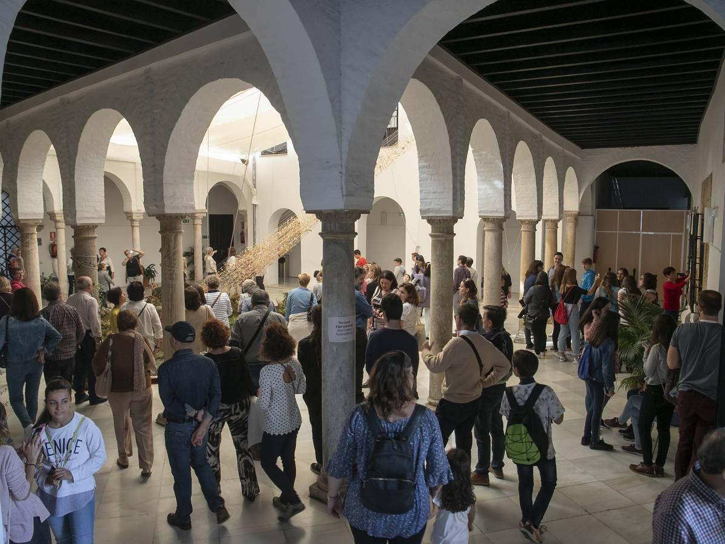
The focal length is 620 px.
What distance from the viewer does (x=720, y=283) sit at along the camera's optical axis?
5.50 m

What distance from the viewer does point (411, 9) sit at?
4.48 m

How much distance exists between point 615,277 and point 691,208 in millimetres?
9434

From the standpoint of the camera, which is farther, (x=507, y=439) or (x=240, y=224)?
(x=240, y=224)

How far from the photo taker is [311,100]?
189 inches

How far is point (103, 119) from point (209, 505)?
19.9 ft

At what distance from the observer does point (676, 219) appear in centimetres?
2001

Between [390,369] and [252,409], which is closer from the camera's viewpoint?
[390,369]

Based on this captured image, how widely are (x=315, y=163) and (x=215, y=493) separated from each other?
2639 millimetres

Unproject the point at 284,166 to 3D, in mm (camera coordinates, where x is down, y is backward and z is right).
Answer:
(-3508, -20662, -2604)

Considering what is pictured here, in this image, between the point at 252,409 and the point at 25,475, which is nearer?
the point at 25,475

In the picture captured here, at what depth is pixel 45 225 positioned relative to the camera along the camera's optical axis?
18.7 m

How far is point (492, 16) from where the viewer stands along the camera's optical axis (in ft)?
19.8

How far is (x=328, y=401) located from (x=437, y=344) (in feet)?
9.27

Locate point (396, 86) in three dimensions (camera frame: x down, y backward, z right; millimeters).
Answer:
(-1482, -4974, 268)

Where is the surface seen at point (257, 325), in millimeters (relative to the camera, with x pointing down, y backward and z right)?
(494, -5734, -974)

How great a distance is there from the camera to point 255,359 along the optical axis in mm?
6035

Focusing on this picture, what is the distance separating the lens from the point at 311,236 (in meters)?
20.1

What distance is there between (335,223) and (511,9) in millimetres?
2881

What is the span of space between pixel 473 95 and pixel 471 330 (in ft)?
15.7

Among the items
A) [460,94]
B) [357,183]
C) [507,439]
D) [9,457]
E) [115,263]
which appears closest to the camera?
[9,457]

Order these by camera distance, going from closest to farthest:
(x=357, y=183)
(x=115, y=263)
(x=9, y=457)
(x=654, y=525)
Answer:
(x=654, y=525)
(x=9, y=457)
(x=357, y=183)
(x=115, y=263)

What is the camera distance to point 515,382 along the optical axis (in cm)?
878
